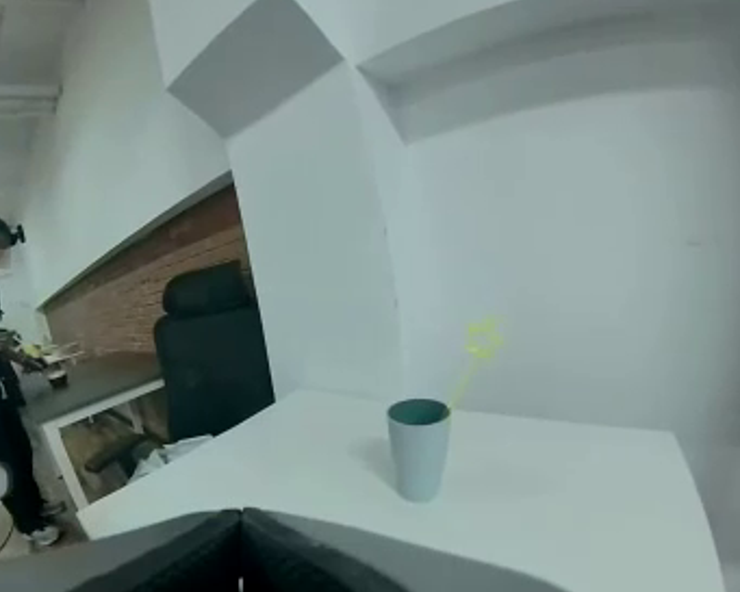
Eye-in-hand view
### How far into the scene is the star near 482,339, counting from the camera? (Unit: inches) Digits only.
31.7

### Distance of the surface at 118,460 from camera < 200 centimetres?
yes

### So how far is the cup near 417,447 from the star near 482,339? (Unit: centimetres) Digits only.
47.6

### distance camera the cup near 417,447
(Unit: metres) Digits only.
0.380

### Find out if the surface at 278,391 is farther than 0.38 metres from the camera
yes

